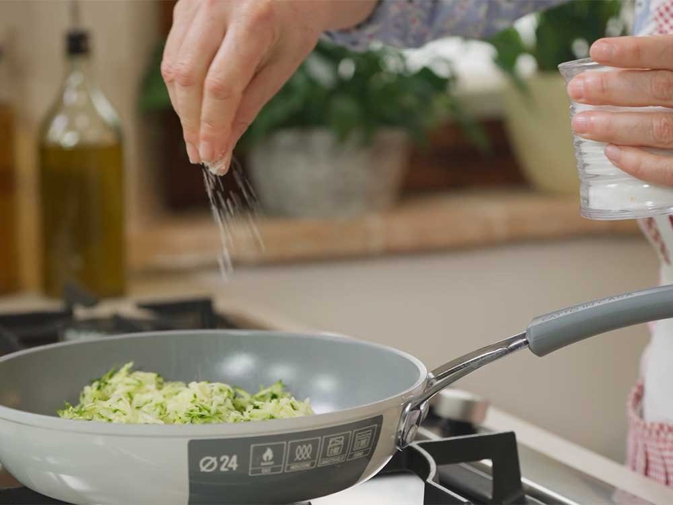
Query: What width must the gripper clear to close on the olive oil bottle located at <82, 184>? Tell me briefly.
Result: The olive oil bottle located at <82, 184>: about 0.08 m.
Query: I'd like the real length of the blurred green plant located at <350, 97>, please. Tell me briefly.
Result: Looks like 0.34 m.
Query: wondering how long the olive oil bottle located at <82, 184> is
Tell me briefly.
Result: It's about 0.25 m long.
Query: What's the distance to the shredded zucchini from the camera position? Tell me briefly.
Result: Approximately 0.96 m.
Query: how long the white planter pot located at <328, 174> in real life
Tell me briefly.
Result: It's 0.17 m long.
